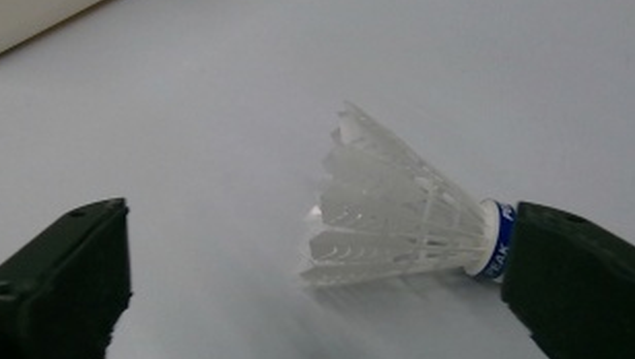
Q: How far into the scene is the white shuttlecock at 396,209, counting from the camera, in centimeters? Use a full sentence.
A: From where the picture was taken, the white shuttlecock at 396,209 is about 14.0 centimeters away.
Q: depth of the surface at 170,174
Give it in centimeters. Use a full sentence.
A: In camera coordinates, the surface at 170,174 has a depth of 20.5 centimeters.
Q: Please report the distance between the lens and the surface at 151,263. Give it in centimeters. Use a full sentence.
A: From where the picture was taken, the surface at 151,263 is about 17.7 centimeters away.
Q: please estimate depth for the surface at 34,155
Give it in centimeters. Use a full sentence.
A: The surface at 34,155 lies at roughly 21.8 centimeters from the camera.
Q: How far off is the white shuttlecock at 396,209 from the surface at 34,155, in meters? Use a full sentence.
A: Going straight from the surface at 34,155 to the white shuttlecock at 396,209 covers 0.189 meters.
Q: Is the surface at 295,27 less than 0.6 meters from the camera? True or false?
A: True
